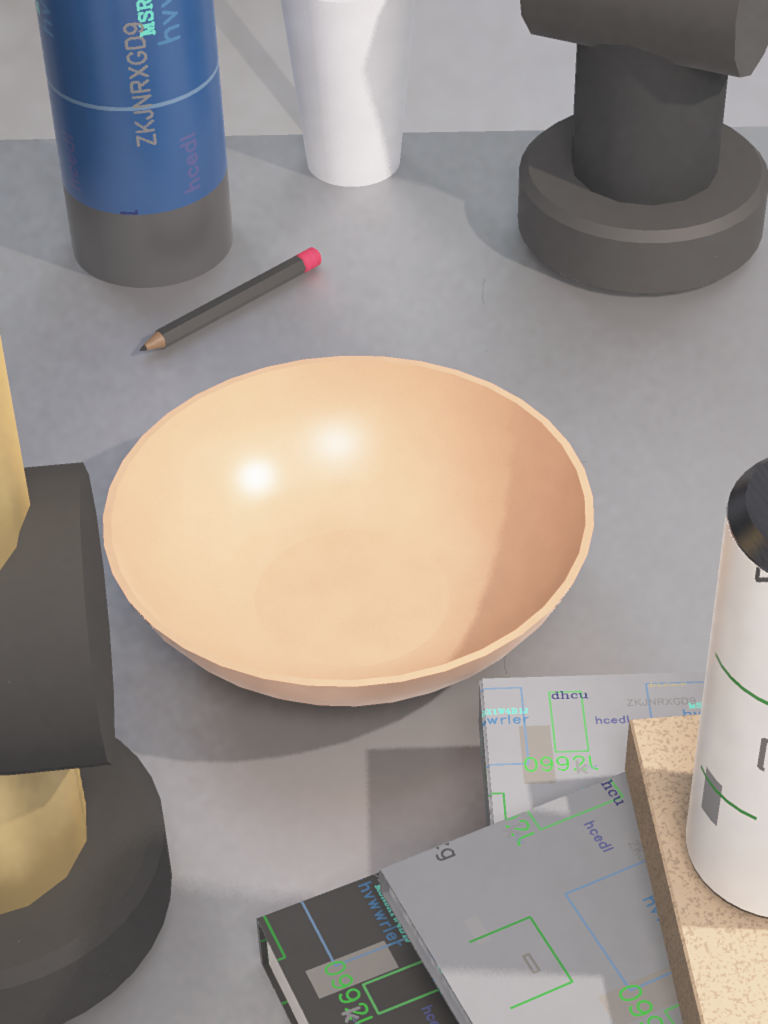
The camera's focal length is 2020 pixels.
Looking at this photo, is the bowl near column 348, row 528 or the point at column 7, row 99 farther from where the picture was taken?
point at column 7, row 99
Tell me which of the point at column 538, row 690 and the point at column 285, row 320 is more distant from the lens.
point at column 285, row 320
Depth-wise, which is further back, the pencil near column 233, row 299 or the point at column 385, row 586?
pencil near column 233, row 299
